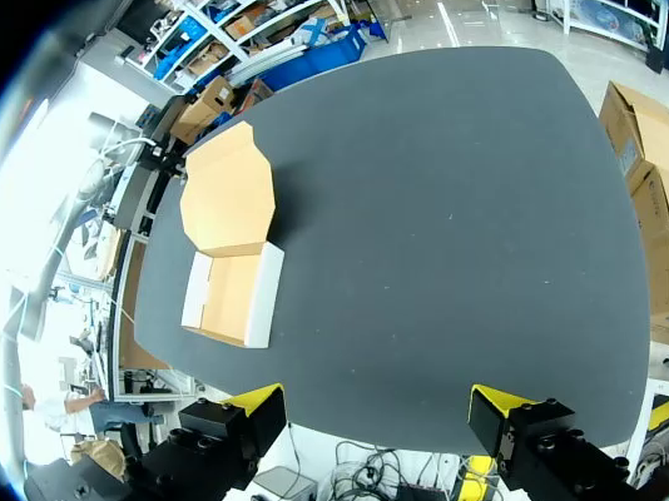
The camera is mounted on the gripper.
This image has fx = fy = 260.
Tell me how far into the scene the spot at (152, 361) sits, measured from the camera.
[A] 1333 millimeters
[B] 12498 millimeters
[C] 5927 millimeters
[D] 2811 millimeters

[A] 1333 millimeters

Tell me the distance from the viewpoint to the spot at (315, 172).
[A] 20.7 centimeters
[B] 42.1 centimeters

[B] 42.1 centimeters

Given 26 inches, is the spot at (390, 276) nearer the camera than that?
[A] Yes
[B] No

[A] Yes

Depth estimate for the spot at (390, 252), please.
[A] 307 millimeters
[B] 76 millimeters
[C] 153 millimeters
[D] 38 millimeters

[A] 307 millimeters

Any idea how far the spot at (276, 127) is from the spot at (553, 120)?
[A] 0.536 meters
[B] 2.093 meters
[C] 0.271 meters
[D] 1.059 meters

[A] 0.536 meters

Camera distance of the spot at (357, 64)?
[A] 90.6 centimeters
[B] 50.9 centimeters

[B] 50.9 centimeters

